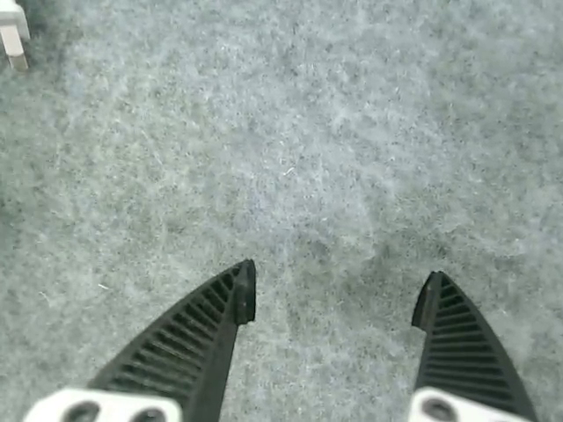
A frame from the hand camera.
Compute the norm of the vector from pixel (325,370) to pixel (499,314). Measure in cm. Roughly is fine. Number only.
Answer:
8
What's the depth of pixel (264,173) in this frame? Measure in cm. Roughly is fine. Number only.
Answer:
18
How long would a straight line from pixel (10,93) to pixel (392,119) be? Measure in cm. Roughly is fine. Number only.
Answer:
17
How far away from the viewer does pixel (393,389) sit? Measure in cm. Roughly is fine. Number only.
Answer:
17
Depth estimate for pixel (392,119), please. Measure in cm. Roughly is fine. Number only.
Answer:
18
